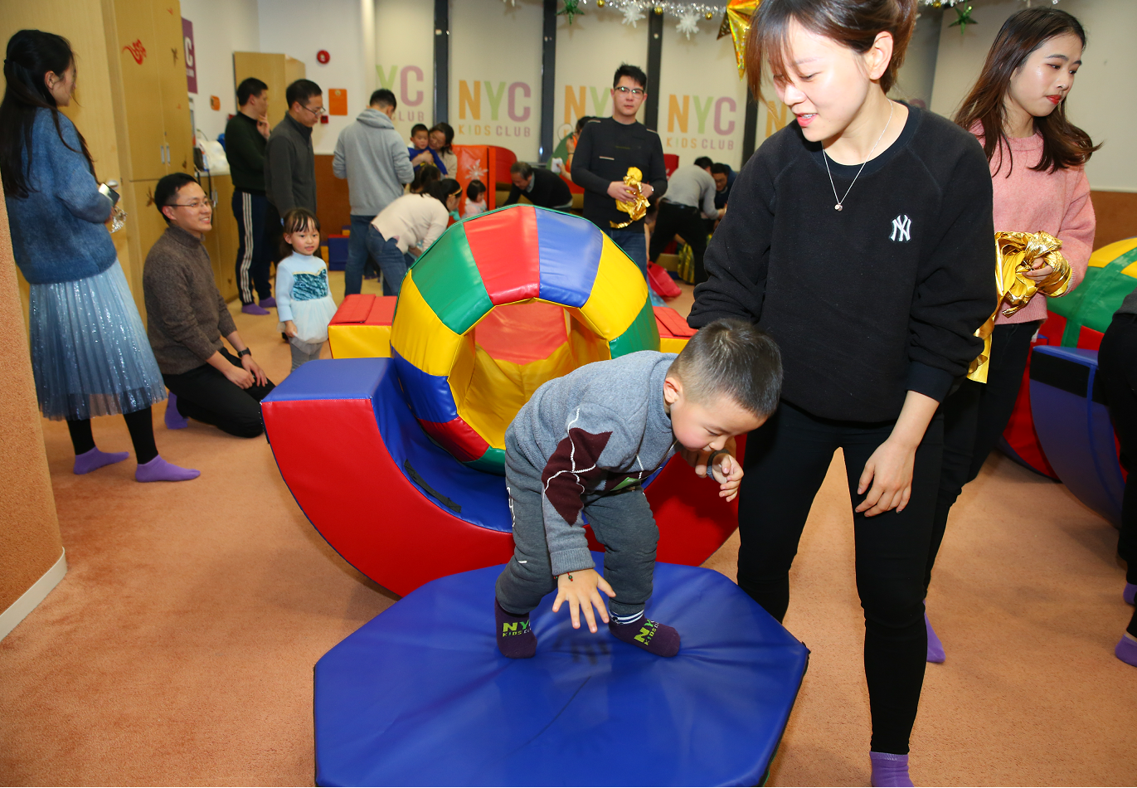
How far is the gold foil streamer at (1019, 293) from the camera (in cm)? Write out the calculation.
Opposite edges: (1014, 231), (984, 383)
Physical size ≈ 34.6 cm
Size in the image = √((1014 − 984)² + (383 − 231)²) = 155 px
Focal length ≈ 730 px
Distance = focal length × physical size / size in the image = 730 × 34.6 / 155 = 163.0 cm
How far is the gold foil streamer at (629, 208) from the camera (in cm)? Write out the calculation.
Opposite edges: (637, 167), (614, 228)
Physical size ≈ 32.9 cm
Size in the image = √((637 − 614)² + (228 − 167)²) = 65 px
Distance = focal length × physical size / size in the image = 730 × 32.9 / 65 = 369.5 cm
